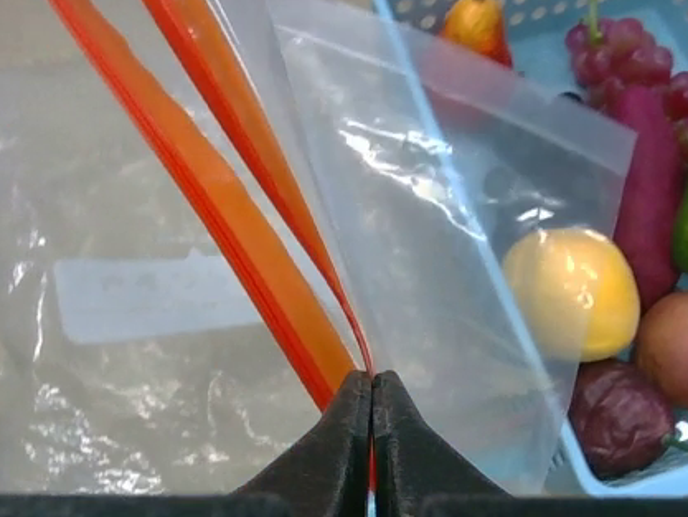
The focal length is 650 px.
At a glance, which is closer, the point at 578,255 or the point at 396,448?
the point at 396,448

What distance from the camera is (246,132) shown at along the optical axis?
0.445ft

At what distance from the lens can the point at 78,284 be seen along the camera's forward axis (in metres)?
0.259

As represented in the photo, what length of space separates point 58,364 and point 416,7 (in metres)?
0.266

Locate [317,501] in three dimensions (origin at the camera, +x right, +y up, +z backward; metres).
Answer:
(-0.003, -0.029, -0.075)

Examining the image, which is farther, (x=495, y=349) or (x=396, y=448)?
(x=495, y=349)

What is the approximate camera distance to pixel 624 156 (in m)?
0.322

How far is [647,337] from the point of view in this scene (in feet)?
0.967

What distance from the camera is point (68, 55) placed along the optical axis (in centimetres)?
43.6

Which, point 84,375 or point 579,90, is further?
point 579,90

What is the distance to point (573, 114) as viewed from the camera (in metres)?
0.334

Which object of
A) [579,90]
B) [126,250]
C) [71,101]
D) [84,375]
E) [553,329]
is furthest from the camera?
[579,90]

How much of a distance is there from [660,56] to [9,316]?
1.108ft

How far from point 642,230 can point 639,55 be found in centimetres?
10.0

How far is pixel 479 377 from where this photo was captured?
1.041 feet

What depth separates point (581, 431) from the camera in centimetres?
27.0

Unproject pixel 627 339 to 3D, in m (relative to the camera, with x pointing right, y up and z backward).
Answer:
(0.124, -0.035, -0.274)

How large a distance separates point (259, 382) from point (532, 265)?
0.131m

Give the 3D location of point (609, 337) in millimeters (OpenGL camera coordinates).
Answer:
(114, -34, -270)

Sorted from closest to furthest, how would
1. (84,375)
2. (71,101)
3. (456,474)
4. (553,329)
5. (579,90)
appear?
(456,474)
(84,375)
(553,329)
(71,101)
(579,90)

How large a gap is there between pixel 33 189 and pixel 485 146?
0.216 meters

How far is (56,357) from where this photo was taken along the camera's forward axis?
0.247 m

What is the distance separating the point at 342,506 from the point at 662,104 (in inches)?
12.96
